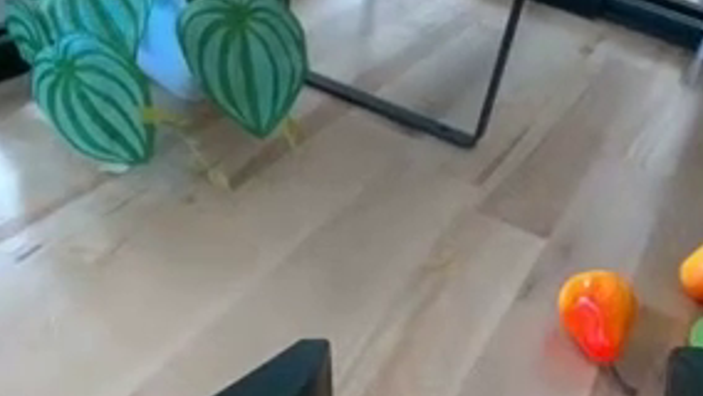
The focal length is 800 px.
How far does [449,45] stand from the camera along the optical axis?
1.908ft

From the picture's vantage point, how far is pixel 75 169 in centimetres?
36.9

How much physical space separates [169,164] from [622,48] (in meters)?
0.420

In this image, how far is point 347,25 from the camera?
578mm

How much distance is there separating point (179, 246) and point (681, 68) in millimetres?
475

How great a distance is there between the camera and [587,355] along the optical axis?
31.7cm

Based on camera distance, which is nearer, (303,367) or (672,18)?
(303,367)

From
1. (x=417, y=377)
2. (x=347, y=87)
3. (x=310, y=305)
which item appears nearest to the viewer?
(x=417, y=377)

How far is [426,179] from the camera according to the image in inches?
16.39

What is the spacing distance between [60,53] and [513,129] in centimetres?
25.9

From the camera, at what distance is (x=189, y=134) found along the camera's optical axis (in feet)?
1.352

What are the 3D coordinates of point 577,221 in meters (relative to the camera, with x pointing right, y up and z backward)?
(0.117, -0.012, -0.405)

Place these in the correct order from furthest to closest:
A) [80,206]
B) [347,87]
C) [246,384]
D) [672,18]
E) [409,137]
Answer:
[672,18]
[347,87]
[409,137]
[80,206]
[246,384]

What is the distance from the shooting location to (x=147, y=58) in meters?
0.441

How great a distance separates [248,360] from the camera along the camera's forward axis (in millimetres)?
286

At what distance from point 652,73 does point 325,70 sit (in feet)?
0.900

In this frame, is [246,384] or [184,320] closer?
[246,384]

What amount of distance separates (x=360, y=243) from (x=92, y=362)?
12.7 cm

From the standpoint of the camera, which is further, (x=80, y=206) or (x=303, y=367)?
(x=80, y=206)

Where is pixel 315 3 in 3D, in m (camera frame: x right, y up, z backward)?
(-0.025, 0.142, -0.606)

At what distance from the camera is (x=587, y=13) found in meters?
0.713

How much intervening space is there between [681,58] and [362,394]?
1.659 feet

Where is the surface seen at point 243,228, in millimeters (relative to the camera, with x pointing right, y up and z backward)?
(-46, -14, -353)
